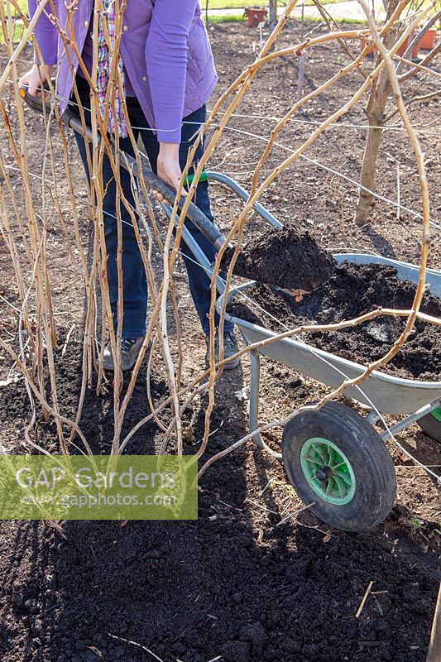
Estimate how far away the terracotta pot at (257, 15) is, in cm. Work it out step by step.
Opposite edges: (244, 14), (267, 14)
Actual size ≈ 29.3 cm
Size in the image = 267 - 244 = 23 px
Focal length ≈ 650 px
Depth = focal length · actual size / size in the image = 650 · 29.3 / 23 = 828.0 cm
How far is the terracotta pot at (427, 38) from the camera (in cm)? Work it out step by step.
Opposite edges: (430, 29), (427, 51)
Actual size ≈ 24.6 cm
Size in the image = √((430 - 427)² + (51 - 29)²) = 22 px
Depth = focal length · actual size / size in the image = 650 · 24.6 / 22 = 726.8 cm
